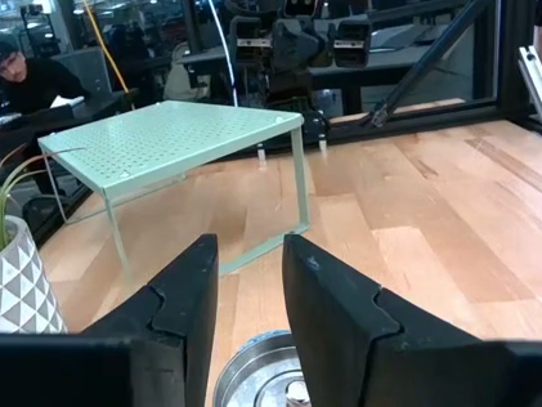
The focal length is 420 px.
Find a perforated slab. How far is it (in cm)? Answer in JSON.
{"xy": [149, 143], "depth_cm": 44.7}
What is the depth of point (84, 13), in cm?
291.3
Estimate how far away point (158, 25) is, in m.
2.82
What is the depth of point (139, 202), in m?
0.66
